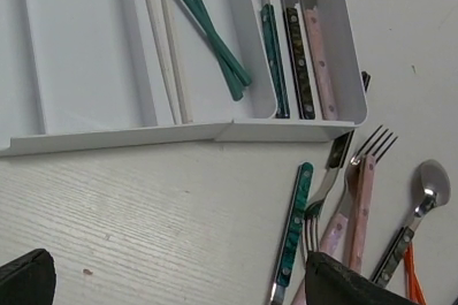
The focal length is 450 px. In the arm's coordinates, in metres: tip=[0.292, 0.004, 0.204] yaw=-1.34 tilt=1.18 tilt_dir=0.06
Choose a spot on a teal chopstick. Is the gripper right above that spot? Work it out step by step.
Teal chopstick: pixel (216, 42)
Going straight down, the gripper lands at: (87, 297)
Gap right in the picture: about 0.093 m
Gap up in the picture: about 0.221 m
Picture right, in the arm's axes = (cos(yaw), sin(yaw)) = (cos(-1.34), sin(-1.34)) = (0.229, -0.973)
Picture up, in the arm's axes = (-sin(yaw), cos(yaw)) = (0.973, 0.229)
Move = gap right * picture right + gap up * picture up = 0.093 * (0.229, -0.973) + 0.221 * (0.973, 0.229) = (0.236, -0.040) m
Target = tip + move = (0.292, 0.004) + (0.236, -0.040) = (0.528, -0.036) m
Distance to move = sqrt(0.236^2 + (-0.040)^2) = 0.239 m
Lined up (within 0.02 m)? 0.239 >= 0.02, so no
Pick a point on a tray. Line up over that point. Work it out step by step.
Tray: pixel (30, 53)
Going straight down, the gripper lands at: (87, 297)
Gap right in the picture: about -0.056 m
Gap up in the picture: about 0.180 m
Picture right, in the arm's axes = (cos(yaw), sin(yaw)) = (cos(-1.34), sin(-1.34)) = (0.229, -0.973)
Picture up, in the arm's axes = (-sin(yaw), cos(yaw)) = (0.973, 0.229)
Move = gap right * picture right + gap up * picture up = -0.056 * (0.229, -0.973) + 0.180 * (0.973, 0.229) = (0.162, 0.096) m
Target = tip + move = (0.292, 0.004) + (0.162, 0.096) = (0.454, 0.100) m
Distance to move = sqrt(0.162^2 + 0.096^2) = 0.188 m
Already lined up (within 0.02 m)? 0.188 >= 0.02, so no
